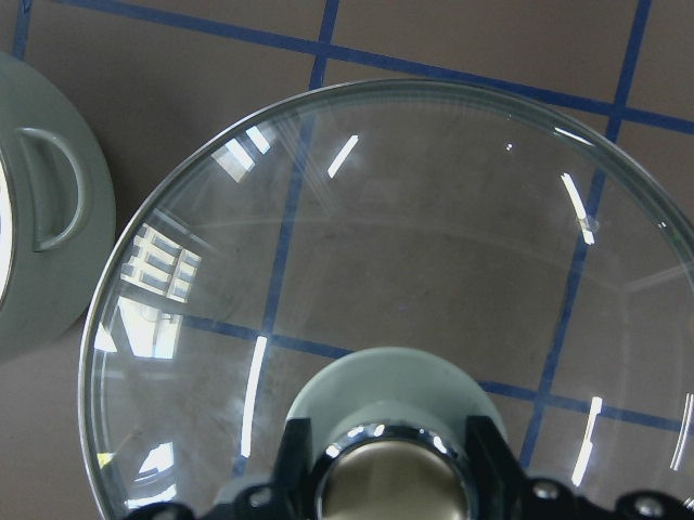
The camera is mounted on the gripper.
Compute the depth of the surface at (164, 104) in camera coordinates. Round it.
roughly 0.40 m
Camera-to-surface at (476, 290) range? Round it.
roughly 0.36 m
I'm trying to figure out if the surface at (486, 478) or the surface at (64, 423) is closer to the camera. Which?
the surface at (486, 478)
